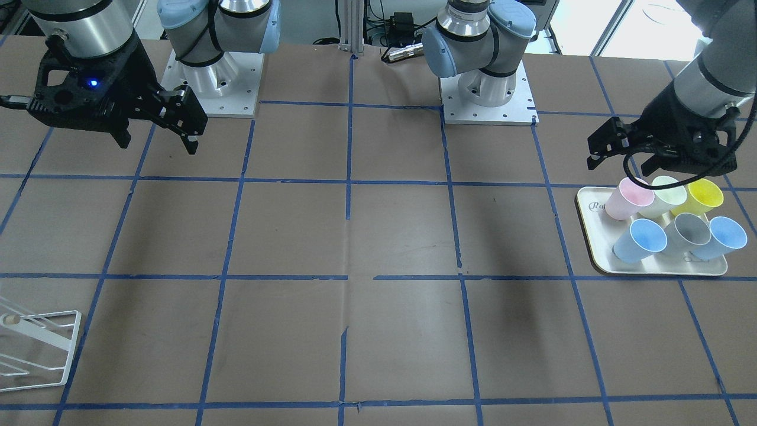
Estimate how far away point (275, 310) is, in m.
0.812
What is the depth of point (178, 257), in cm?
86.2
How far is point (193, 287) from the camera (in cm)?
83.0
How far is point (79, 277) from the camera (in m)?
0.829
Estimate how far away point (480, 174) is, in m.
0.996
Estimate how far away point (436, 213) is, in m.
0.941
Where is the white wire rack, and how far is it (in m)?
(36, 349), 0.743 m
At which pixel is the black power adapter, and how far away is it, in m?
(401, 27), 2.224 m
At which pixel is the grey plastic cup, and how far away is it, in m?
(685, 234), 0.884 m
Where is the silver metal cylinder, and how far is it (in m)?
(411, 50), 1.175 m
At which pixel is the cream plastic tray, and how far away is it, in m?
(599, 231), 0.936 m
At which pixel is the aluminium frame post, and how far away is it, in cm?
(350, 12), 108.9 cm
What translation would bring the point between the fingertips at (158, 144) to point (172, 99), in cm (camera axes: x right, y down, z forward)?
6.4, -3.5, -9.0
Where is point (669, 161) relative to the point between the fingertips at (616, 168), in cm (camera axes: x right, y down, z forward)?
-3.4, 1.1, -16.9
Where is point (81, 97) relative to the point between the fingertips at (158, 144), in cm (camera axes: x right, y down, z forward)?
2.3, -1.3, -17.7
